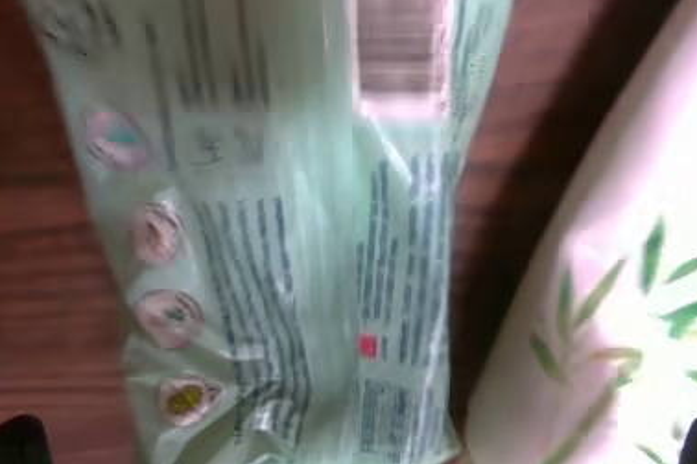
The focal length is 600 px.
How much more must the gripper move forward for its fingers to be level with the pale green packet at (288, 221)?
2.2 centimetres from the fingertips.
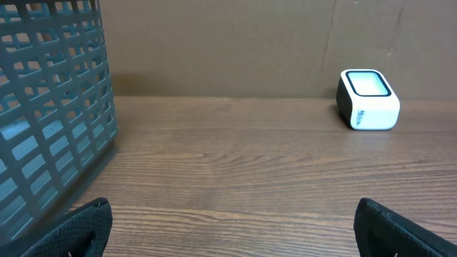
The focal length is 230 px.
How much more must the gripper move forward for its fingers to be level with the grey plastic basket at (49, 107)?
16.8 centimetres from the fingertips.
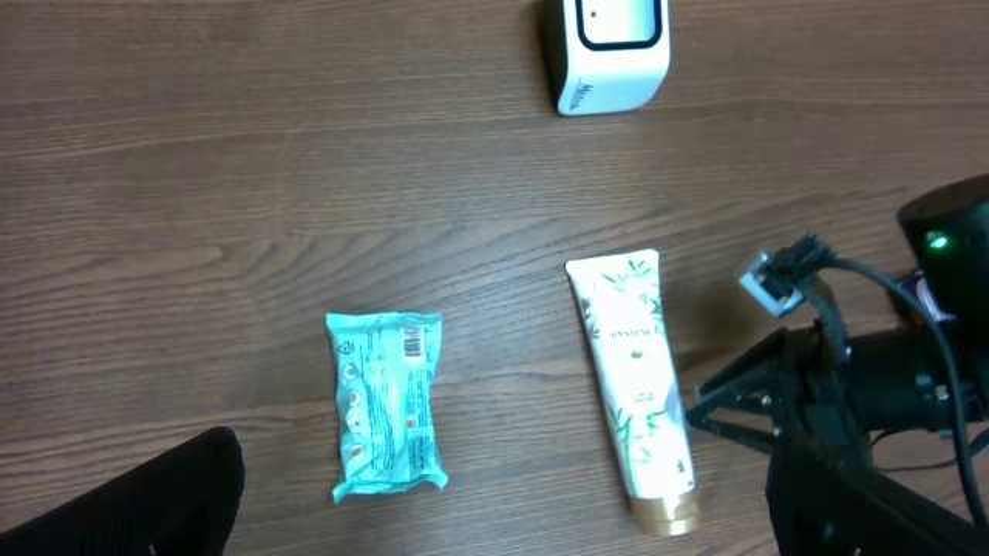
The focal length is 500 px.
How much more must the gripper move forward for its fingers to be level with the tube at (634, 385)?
24.1 centimetres from the fingertips.
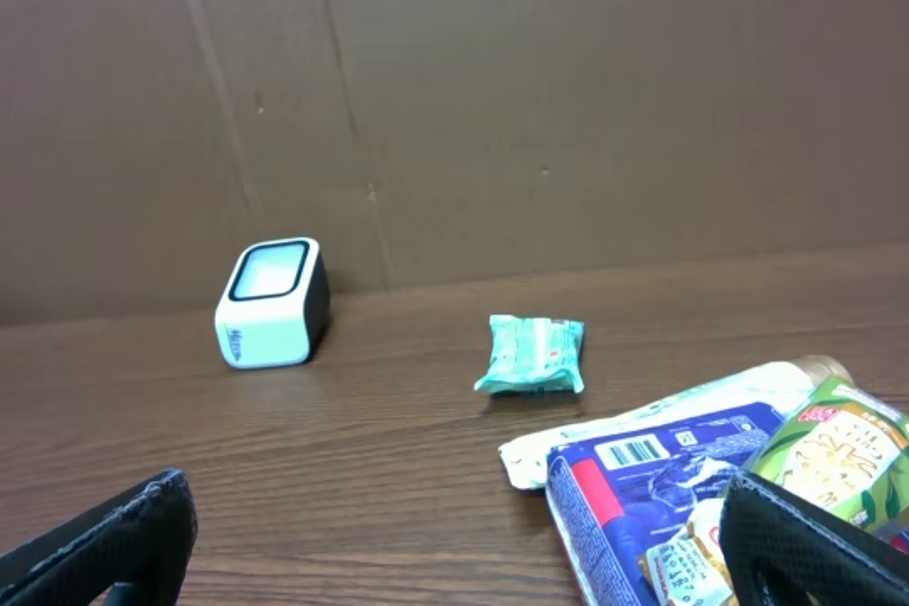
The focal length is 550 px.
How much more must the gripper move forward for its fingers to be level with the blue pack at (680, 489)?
11.5 centimetres from the fingertips.
